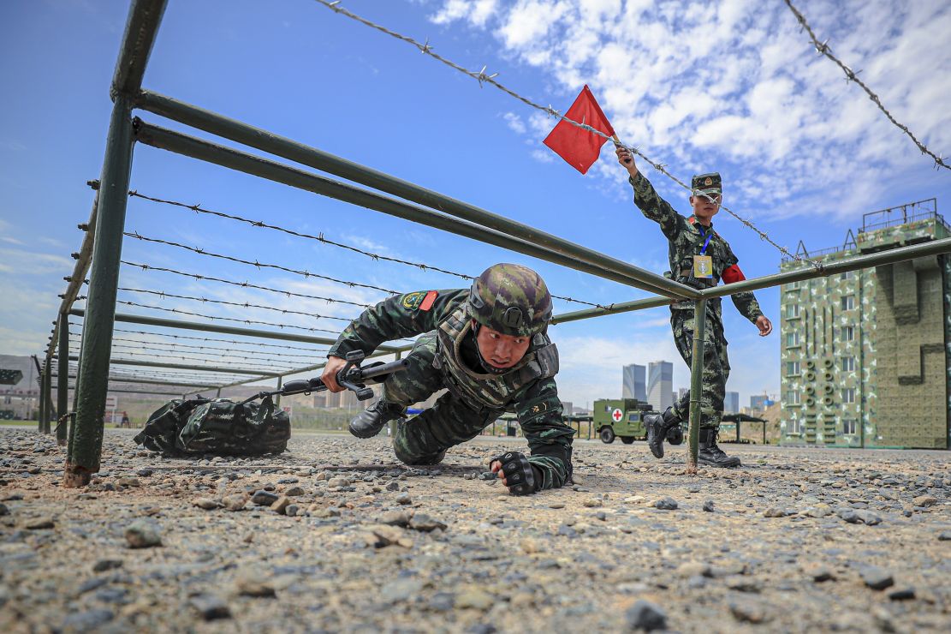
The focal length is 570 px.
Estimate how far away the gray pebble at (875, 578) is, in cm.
124.1
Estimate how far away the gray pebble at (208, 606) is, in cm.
100.5
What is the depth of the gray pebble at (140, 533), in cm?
138.9
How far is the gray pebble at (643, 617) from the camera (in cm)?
102.5
